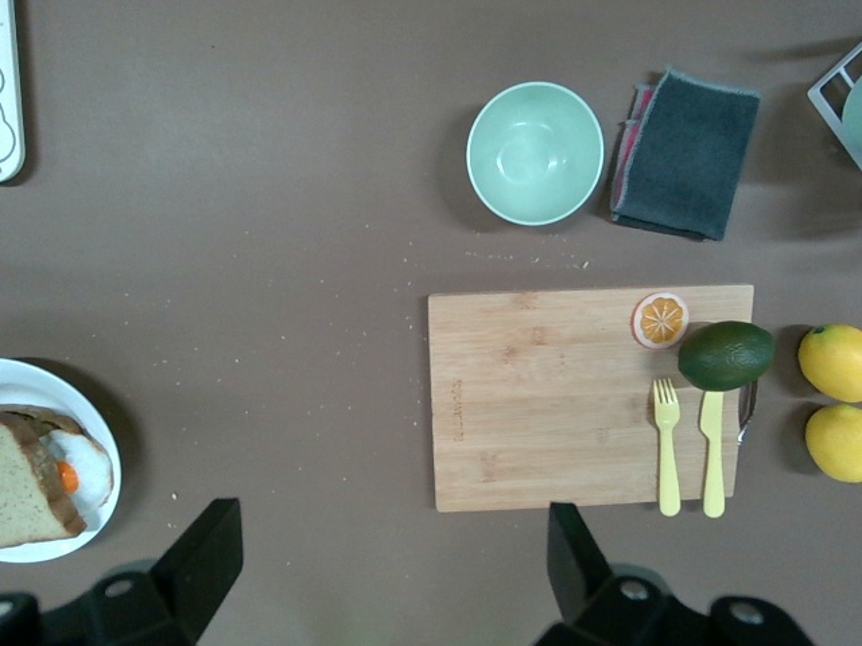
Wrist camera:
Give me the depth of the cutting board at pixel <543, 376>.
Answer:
approximately 53.2 cm
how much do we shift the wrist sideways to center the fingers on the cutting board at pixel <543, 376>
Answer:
12.6 cm to the right
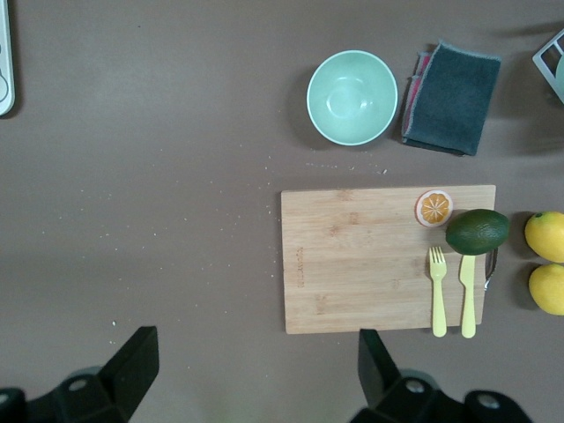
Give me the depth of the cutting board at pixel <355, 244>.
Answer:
approximately 52.9 cm
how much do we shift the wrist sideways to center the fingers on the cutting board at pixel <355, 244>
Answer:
12.5 cm to the right
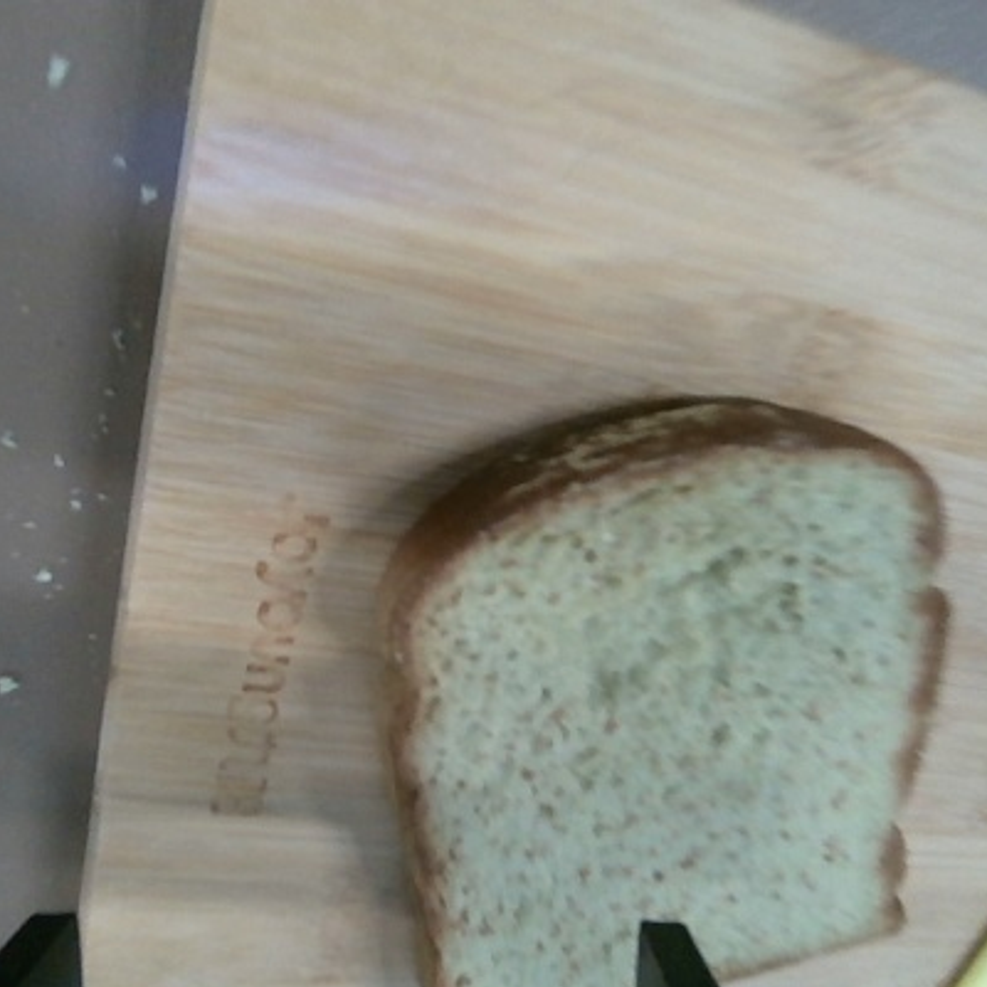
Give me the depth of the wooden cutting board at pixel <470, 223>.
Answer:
approximately 14.2 cm
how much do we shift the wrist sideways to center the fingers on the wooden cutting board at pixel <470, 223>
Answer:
1.7 cm to the right
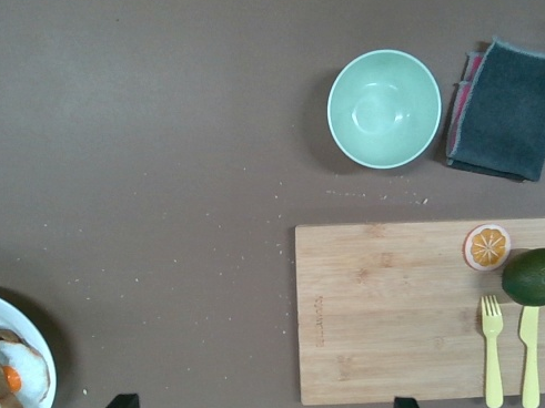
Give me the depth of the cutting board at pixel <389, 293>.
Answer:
approximately 53.0 cm
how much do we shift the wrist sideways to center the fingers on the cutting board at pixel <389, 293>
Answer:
12.5 cm to the right
